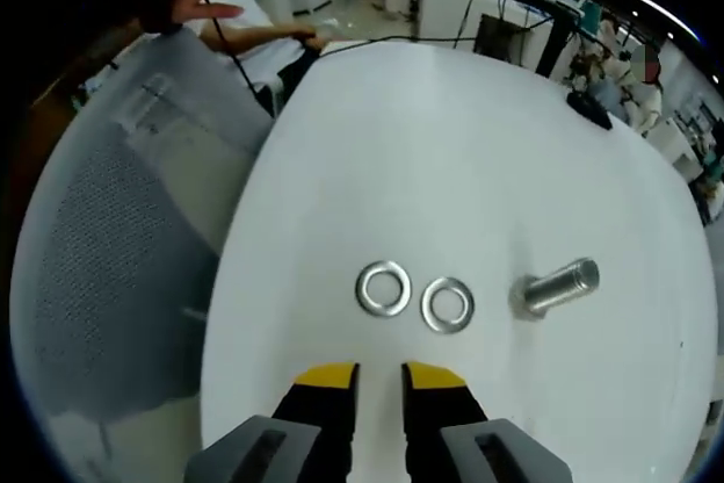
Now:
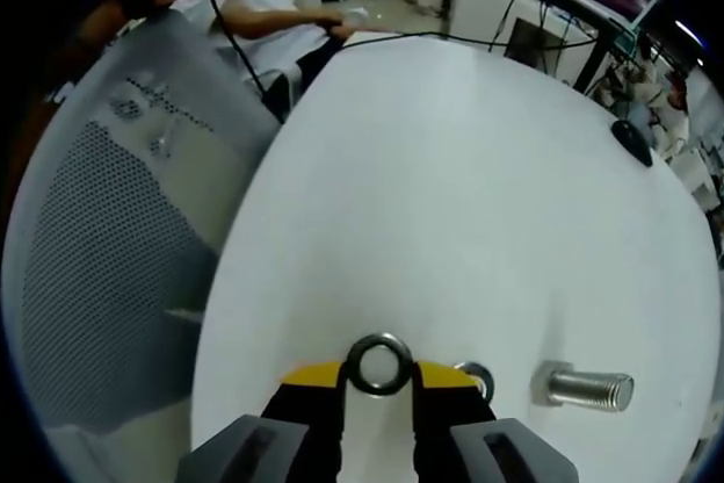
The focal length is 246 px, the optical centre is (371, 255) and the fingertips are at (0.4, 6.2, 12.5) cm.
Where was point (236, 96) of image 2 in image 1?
[238, 102]
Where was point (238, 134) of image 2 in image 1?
[240, 134]
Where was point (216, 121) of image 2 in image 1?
[219, 126]
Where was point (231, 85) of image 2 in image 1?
[235, 91]
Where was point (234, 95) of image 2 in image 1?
[237, 101]
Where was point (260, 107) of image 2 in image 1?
[257, 111]
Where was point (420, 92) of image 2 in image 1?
[390, 87]
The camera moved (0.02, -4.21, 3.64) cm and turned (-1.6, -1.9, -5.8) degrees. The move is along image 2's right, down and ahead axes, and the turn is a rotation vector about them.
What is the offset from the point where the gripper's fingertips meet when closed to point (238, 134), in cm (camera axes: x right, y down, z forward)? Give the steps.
In image 1: (240, 134)
Lens distortion: noticeable, but triangulation still works here
Corrected for the turn = (240, 134) rotated by (1.6, 1.9, 5.8) degrees = (262, 115)
Shift in x = 262 − 238 = 24 px
Pixels from centre = 262 − 371 = -109 px
Depth = (focal length × move right − pixels from centre × move ahead) / shift = (246 × 0.02 − (-109) × 3.64) / 24 = (4.92 − (-396.76)) / 24 = 401.68 / 24 = 16.7 cm
Right of the camera ≈ -11.2 cm
Down from the camera ≈ -10.2 cm
Offset = (right, down, depth) − fingertips = (-11.2, -10.2, 16.7) − (0.4, 6.2, 12.5) = (-11.6, -16.4, 4.2) cm
Between the fingers? no
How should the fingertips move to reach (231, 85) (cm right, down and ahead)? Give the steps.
In image 1: (235, 91)
Lens distortion: too large to triangulate
Depth ≈ 13.5 cm
Right of the camera ≈ -11.0 cm
Down from the camera ≈ -13.4 cm
Offset = (right, down, depth) − fingertips = (-11.0, -13.4, 13.5) − (0.4, 6.2, 12.5) = (-11.4, -19.6, 1.0) cm
Between the fingers? no
